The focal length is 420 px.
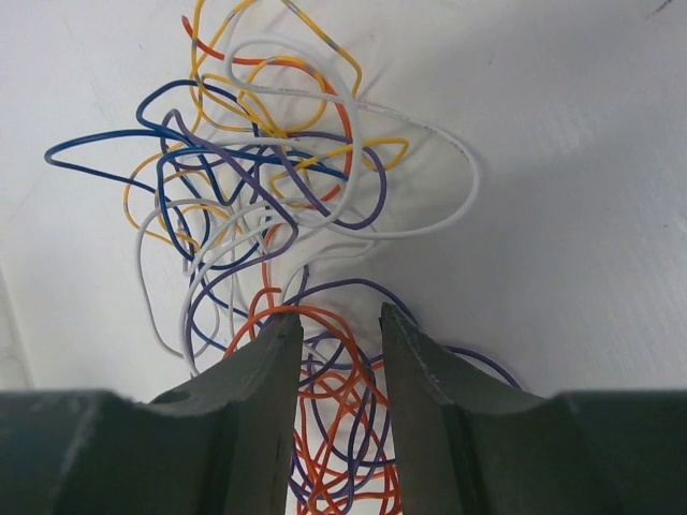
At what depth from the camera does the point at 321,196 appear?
0.173m

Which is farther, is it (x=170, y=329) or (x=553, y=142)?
(x=170, y=329)

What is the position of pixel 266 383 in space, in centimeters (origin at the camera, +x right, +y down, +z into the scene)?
(-1.5, 2.4, 8.7)

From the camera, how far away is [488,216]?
147 mm

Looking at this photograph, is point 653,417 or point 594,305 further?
point 594,305

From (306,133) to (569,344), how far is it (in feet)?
0.408

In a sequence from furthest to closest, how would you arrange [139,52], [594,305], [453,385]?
[139,52] > [594,305] > [453,385]

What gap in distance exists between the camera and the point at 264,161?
172 millimetres

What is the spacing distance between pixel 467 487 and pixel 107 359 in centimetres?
31.1

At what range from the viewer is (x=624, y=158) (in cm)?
12.3

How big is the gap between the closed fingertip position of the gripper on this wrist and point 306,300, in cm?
3.8

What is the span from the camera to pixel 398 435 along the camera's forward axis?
4.38 inches

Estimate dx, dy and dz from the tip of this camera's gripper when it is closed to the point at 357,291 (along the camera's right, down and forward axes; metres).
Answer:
(0.008, -0.007, 0.021)

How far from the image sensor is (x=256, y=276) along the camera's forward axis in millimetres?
198

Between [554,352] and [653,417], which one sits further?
[554,352]

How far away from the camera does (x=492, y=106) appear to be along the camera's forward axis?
0.457ft

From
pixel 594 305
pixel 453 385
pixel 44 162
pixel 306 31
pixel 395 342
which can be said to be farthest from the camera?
pixel 44 162

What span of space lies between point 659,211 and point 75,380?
40.1cm

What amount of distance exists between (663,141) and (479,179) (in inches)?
2.02

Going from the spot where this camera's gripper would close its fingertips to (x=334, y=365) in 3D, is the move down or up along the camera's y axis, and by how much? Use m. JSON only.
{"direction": "down", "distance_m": 0.025}

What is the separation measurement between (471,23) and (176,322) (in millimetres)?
204

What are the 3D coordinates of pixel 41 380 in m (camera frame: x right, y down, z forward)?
(-0.278, 0.107, 0.397)

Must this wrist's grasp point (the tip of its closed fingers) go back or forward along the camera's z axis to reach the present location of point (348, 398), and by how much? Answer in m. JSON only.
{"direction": "forward", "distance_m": 0.031}

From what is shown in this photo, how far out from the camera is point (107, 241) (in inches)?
10.39

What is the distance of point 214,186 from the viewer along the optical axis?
7.76 inches

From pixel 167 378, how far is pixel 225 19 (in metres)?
0.203

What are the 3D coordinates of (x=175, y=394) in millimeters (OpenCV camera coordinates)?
(-30, 23, 76)
